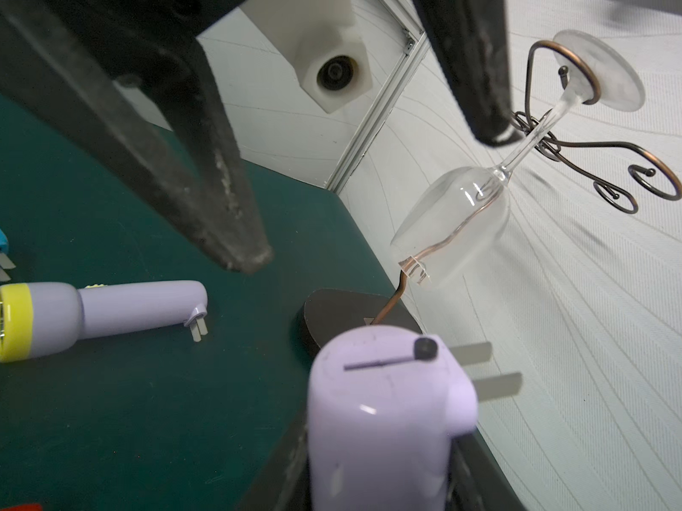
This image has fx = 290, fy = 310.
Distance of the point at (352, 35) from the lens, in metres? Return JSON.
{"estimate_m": 0.098}

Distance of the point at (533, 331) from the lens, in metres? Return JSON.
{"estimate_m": 0.391}

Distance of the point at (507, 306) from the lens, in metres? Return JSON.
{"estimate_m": 0.423}

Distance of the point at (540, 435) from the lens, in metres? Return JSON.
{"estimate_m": 0.370}

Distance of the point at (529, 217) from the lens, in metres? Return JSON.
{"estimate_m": 0.405}

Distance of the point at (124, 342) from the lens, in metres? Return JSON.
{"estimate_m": 0.257}

